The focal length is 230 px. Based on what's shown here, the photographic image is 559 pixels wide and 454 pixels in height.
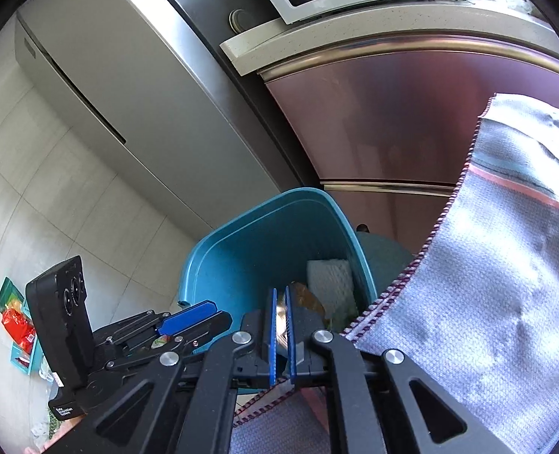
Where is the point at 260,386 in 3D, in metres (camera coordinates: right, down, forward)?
(-0.006, 0.056, 0.066)

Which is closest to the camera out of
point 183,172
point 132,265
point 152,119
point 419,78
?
point 419,78

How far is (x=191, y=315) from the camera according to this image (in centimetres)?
14.7

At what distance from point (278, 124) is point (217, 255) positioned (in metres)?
0.355

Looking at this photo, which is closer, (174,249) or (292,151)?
(292,151)

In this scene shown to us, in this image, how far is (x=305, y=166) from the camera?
1.985 ft

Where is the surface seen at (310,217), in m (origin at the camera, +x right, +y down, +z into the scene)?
(0.035, -0.010, 0.259)

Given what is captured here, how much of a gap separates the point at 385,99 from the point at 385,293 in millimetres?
364

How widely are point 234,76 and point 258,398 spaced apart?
500mm

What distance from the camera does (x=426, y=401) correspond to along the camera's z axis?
45 mm

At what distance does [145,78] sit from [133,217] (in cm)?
85.6

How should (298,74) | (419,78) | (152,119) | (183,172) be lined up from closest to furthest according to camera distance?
(419,78)
(298,74)
(152,119)
(183,172)

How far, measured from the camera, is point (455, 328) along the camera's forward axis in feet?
0.219

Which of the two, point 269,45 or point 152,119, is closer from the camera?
point 269,45

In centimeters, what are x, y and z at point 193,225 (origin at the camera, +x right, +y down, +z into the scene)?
(-41.9, -1.0, 106.3)

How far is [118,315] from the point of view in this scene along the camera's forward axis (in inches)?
36.70

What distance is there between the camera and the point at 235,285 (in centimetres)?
31.1

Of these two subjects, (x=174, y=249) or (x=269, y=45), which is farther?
(x=174, y=249)

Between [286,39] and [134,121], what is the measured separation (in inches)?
17.82

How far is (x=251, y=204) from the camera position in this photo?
0.655 metres

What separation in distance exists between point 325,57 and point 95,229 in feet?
3.770

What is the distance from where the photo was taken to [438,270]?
0.276ft

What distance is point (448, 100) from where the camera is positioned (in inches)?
10.08
